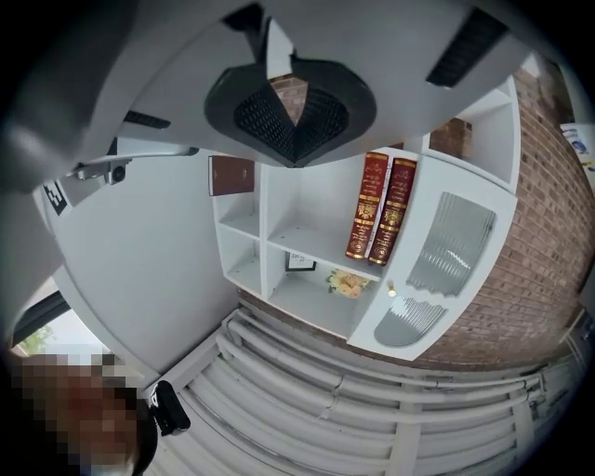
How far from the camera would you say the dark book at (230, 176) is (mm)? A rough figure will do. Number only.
543
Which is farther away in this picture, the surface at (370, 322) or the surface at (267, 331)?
surface at (267, 331)
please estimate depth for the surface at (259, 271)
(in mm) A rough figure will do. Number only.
777
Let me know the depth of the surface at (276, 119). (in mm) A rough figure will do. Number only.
81
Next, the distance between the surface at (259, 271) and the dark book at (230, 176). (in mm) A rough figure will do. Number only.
519
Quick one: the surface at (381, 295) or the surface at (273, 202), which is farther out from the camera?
surface at (273, 202)
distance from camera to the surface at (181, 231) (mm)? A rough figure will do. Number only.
748
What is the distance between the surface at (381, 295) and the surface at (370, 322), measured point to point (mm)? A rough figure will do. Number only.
122
